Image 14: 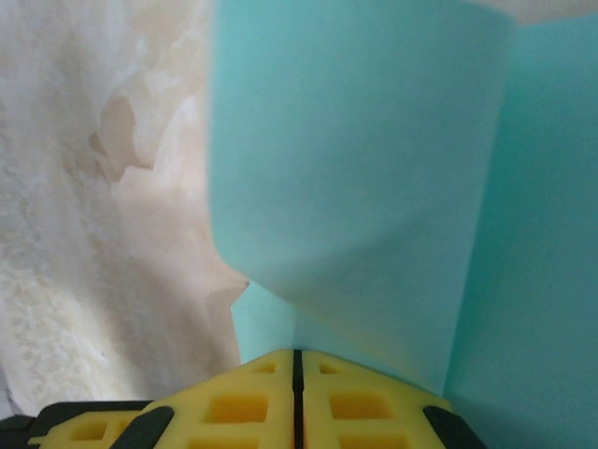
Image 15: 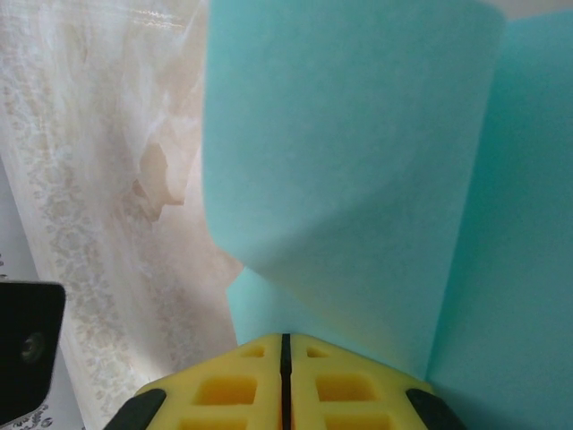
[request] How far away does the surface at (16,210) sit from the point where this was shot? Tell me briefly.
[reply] Measured from the camera, the surface at (16,210) is 55.8cm away.
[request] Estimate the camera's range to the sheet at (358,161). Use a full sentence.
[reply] The distance from the camera to the sheet at (358,161) is 6.5cm.
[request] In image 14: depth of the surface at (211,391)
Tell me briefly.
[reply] The surface at (211,391) lies at roughly 6.9cm from the camera.
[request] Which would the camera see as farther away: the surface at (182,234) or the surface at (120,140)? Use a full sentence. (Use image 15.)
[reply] Seen from the camera, of the surface at (182,234) and the surface at (120,140) the further one is the surface at (120,140).
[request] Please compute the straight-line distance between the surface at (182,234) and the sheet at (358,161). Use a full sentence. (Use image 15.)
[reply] The actual distance between the surface at (182,234) and the sheet at (358,161) is close to 8.5cm.
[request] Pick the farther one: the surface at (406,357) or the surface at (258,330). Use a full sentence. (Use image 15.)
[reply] Between the surface at (406,357) and the surface at (258,330), the object deeper in the scene is the surface at (258,330).
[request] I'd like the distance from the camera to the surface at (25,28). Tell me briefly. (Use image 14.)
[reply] The surface at (25,28) is at a depth of 15.5cm.
